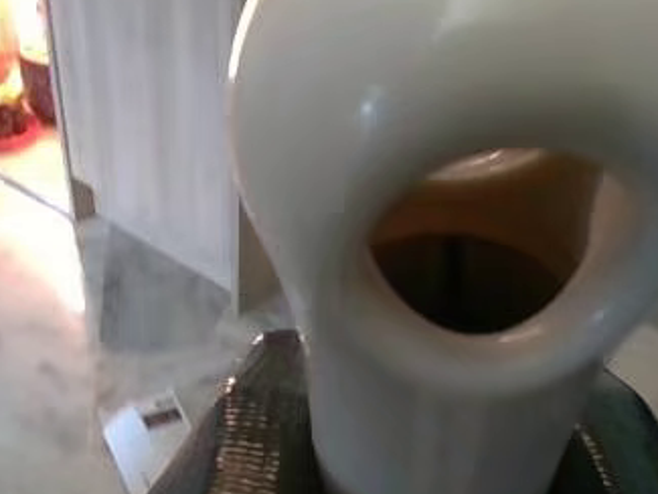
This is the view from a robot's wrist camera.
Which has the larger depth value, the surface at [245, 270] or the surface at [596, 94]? surface at [245, 270]
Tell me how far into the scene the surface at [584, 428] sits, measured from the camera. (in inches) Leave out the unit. 2.7
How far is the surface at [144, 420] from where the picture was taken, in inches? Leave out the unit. 41.2
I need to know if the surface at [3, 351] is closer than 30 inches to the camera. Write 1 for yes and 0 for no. 0
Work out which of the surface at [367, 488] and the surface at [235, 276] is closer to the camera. surface at [367, 488]
